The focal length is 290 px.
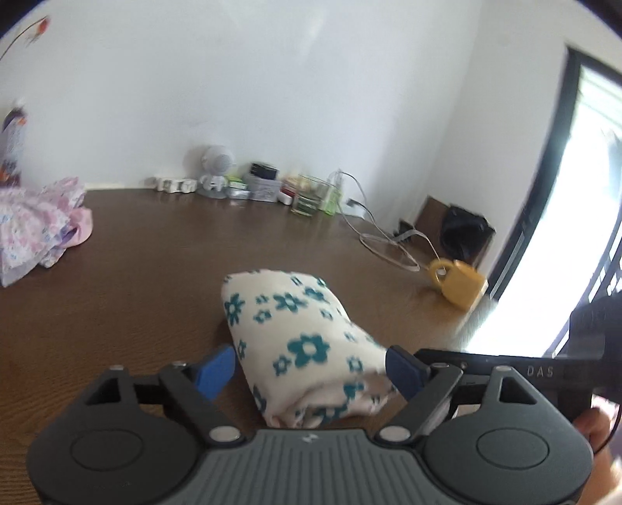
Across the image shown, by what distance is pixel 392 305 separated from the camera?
484mm

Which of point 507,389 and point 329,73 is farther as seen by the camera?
point 329,73

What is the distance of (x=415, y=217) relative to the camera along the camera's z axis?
5.291ft

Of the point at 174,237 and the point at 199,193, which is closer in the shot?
the point at 174,237

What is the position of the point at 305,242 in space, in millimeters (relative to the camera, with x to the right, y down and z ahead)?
(-12, -81, 615)

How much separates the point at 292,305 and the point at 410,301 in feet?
1.11

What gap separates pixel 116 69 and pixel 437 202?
4.694 feet

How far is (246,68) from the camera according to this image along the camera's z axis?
599mm

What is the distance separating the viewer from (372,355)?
22.7 centimetres

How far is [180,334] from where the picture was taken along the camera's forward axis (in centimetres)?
26.4

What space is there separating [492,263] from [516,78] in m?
1.15

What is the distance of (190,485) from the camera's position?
4.1 cm

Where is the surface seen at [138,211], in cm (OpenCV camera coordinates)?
(-33.7, -13.7, 48.0)

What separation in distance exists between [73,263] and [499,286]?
1.71m

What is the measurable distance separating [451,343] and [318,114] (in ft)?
2.62

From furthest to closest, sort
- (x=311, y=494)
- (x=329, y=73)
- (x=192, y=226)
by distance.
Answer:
1. (x=329, y=73)
2. (x=192, y=226)
3. (x=311, y=494)

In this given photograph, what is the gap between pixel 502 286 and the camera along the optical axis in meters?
1.33

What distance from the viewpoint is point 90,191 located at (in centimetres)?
48.9

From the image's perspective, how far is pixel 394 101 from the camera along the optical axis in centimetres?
102.2

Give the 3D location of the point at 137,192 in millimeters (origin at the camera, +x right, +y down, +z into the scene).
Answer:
(-408, -209, 570)

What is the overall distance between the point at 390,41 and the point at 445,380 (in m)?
1.24

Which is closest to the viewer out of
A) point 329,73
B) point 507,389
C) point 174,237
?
point 507,389

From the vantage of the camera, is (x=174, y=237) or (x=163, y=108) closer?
(x=174, y=237)
